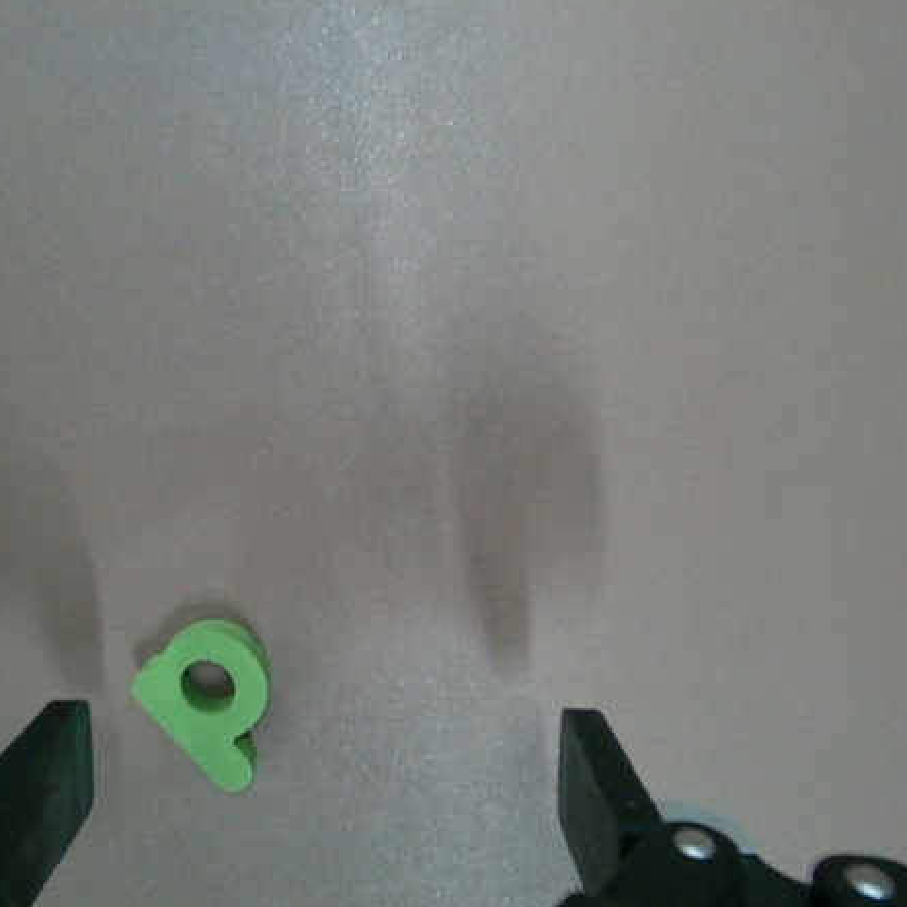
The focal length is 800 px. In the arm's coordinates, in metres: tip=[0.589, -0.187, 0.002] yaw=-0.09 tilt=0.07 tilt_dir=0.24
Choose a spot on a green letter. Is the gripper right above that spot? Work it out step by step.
Green letter: at (210, 700)
Spot straight below the gripper: (327, 733)
Offset right in the image ≈ -0.024 m
Offset up in the image ≈ 0.009 m
Image right, in the arm's axes = (cos(yaw), sin(yaw)) = (cos(-0.09), sin(-0.09)) = (0.996, -0.090)
Image up, in the arm's axes = (-sin(yaw), cos(yaw)) = (0.090, 0.996)
Move = offset right * image right + offset up * image up = -0.024 * (0.996, -0.090) + 0.009 * (0.090, 0.996) = (-0.023, 0.011) m
New position = tip + move = (0.589, -0.187) + (-0.023, 0.011) = (0.566, -0.176) m
Distance to move = sqrt((-0.023)^2 + 0.011^2) = 0.025 m
Lined up (within 0.02 m)? 0.025 >= 0.02, so no
